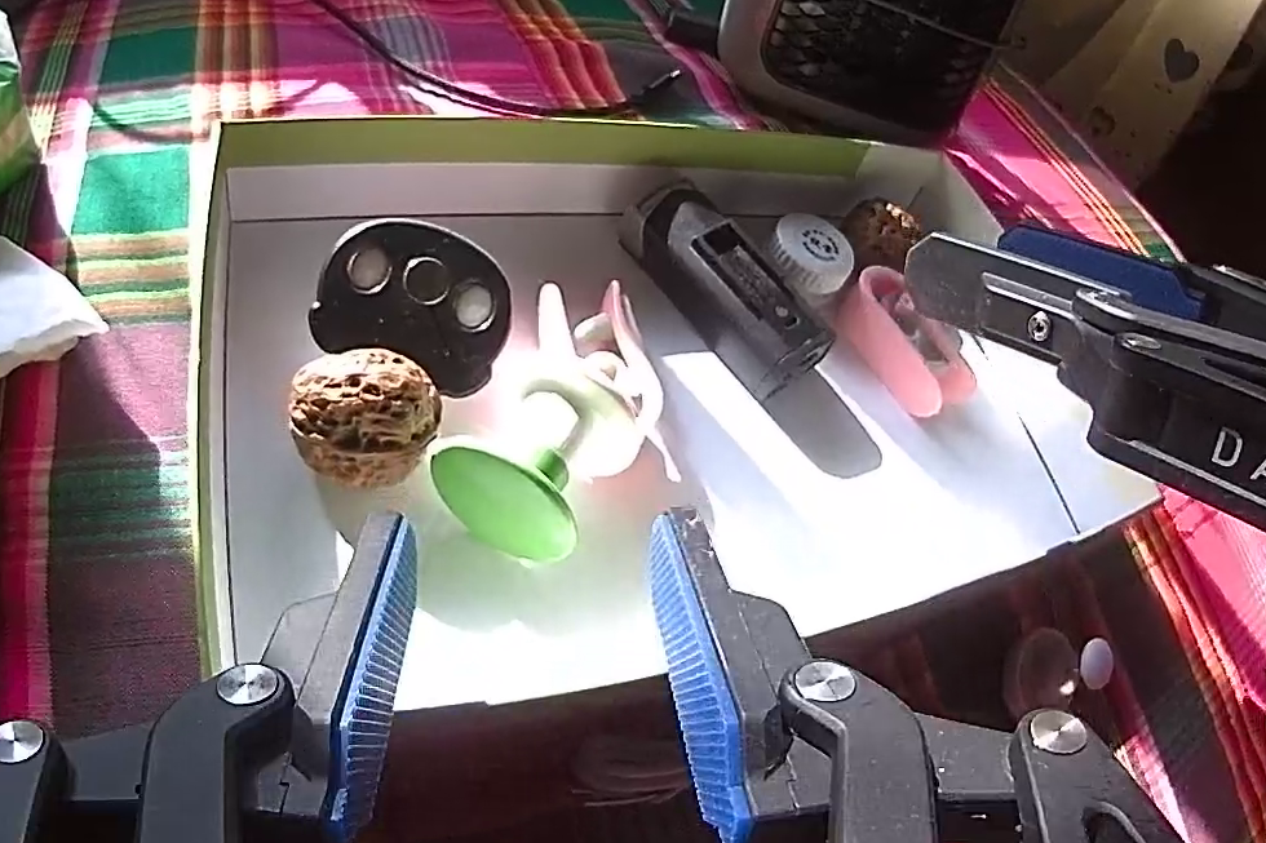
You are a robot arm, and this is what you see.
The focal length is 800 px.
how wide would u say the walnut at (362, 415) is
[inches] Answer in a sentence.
Side to side, the width of the walnut at (362, 415) is about 1.2 inches.
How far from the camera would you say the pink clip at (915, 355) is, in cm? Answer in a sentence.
The pink clip at (915, 355) has a depth from the camera of 20.9 centimeters.
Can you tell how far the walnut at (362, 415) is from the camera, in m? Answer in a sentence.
The walnut at (362, 415) appears at a camera distance of 0.152 meters.
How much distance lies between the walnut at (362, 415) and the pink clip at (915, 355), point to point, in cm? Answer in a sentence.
The estimated distance from the pink clip at (915, 355) to the walnut at (362, 415) is 15.4 centimeters.
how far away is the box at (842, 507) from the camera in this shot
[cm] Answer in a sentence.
Seen from the camera, the box at (842, 507) lies at a depth of 19.1 centimeters.
